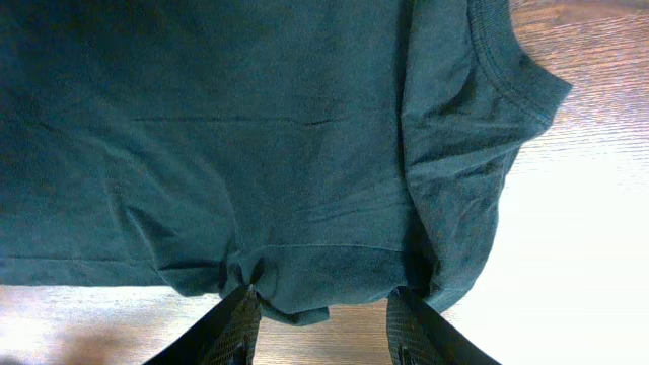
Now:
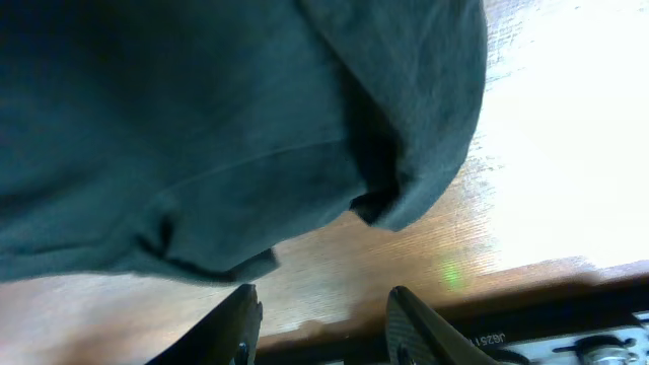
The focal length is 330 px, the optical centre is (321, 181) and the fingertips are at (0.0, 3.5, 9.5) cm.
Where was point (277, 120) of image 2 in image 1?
[364, 227]
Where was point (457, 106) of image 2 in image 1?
[474, 255]
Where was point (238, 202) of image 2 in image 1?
[322, 268]
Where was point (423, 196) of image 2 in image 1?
[442, 301]
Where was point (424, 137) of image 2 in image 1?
[453, 267]
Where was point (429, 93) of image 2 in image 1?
[460, 244]
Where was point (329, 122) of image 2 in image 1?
[394, 238]
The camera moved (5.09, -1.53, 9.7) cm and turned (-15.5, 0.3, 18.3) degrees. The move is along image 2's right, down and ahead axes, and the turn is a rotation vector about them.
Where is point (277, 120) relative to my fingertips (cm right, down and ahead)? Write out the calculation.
Same point in image 1: (364, 227)
Lens distortion: small
Corrected for the turn = (364, 227) rotated by (15.5, -0.3, -18.3) degrees = (361, 123)
Disparity in x = 361 - 277 = 84 px
Pixels from centre = 361 - 321 = 40 px
Depth = (focal length × move right - pixels from centre × move ahead) / disparity = (330 × 5.09 - 40 × 9.7) / 84 = (1679.7 - 388) / 84 = 1291.7 / 84 = 15.4 cm
Right of the camera = (x - centre x) × depth / focal length = (277 - 321) × 15.4 / 330 = -2.1 cm
Down from the camera = (y - centre y) × depth / focal length = (120 - 181) × 15.4 / 330 = -2.8 cm
From the fingertips = (right, down, depth) - fingertips = (-2.1, -2.8, 15.4) - (0.0, 3.5, 9.5) = (-2.1, -6.3, 5.9) cm
Between the fingers? no
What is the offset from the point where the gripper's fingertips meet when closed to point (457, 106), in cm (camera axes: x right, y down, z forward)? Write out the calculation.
Same point in image 1: (474, 255)
Lens distortion: small
Corrected for the turn = (474, 255) rotated by (15.5, -0.3, -18.3) degrees = (473, 115)
Disparity in x = 473 - 457 = 16 px
Pixels from centre = 473 - 321 = 152 px
Depth = (focal length × move right - pixels from centre × move ahead) / disparity = (330 × 5.09 - 152 × 9.7) / 16 = (1679.7 - 1474.4) / 16 = 205.3 / 16 = 12.8 cm
Right of the camera = (x - centre x) × depth / focal length = (457 - 321) × 12.8 / 330 = 5.3 cm
Down from the camera = (y - centre y) × depth / focal length = (106 - 181) × 12.8 / 330 = -2.9 cm
From the fingertips = (right, down, depth) - fingertips = (5.3, -2.9, 12.8) - (0.0, 3.5, 9.5) = (5.3, -6.4, 3.3) cm
Between the fingers? no
